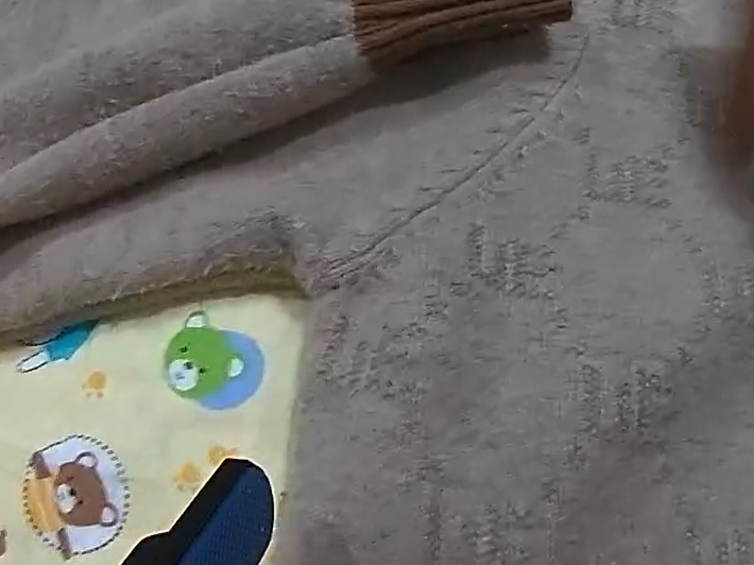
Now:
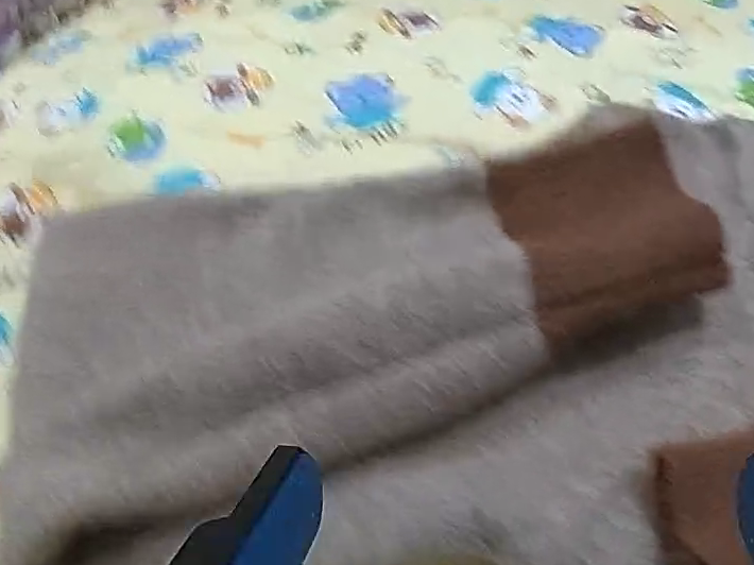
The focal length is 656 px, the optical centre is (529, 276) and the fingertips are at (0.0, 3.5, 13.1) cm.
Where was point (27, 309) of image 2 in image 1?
out of view
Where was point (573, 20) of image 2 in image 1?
out of view
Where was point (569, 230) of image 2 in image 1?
out of view
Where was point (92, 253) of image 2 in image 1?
out of view
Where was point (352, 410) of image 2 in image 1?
[171, 119]
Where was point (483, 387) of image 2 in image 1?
[298, 97]
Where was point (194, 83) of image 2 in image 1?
out of view
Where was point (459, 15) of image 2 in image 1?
out of view
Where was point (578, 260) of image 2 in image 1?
out of view
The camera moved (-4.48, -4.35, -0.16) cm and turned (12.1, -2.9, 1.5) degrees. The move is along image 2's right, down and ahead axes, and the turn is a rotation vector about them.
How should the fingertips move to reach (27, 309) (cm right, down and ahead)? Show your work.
In image 1: out of view, so can't triangulate
Depth by eye ≈ 17.6 cm
Right of the camera ≈ -17.2 cm
Down from the camera ≈ 1.1 cm
Offset = (right, down, depth) - fingertips = (-17.2, 1.1, 17.6) - (0.0, 3.5, 13.1) = (-17.2, -2.4, 4.5) cm
Would the fingertips close on that exact spot? no
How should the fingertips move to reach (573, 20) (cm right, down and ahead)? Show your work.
In image 1: out of view, so can't triangulate
Depth by eye ≈ 33.4 cm
Right of the camera ≈ 2.4 cm
Down from the camera ≈ -13.8 cm
Offset = (right, down, depth) - fingertips = (2.4, -13.8, 33.4) - (0.0, 3.5, 13.1) = (2.4, -17.3, 20.3) cm
Would the fingertips close on that exact spot? no
